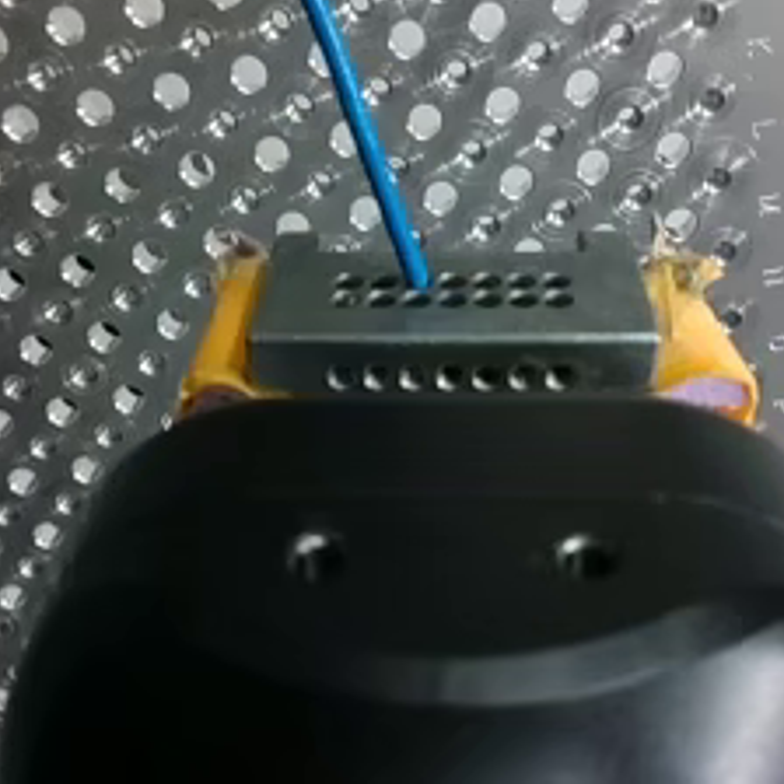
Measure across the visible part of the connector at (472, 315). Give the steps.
True size ≈ 4.8 cm
Opposite edges: (253, 315), (652, 315)
Size in the image = 652 − 253 = 399 px
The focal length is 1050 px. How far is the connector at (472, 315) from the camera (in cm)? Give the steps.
Distance = focal length × true size ÷ size in the image = 1050 × 4.8 ÷ 399 = 12.6 cm
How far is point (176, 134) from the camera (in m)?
0.27
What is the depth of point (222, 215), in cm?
27.8
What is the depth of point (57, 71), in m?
0.26
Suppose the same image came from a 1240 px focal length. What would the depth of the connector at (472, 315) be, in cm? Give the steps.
Distance = focal length × true size ÷ size in the image = 1240 × 4.8 ÷ 399 = 14.9 cm
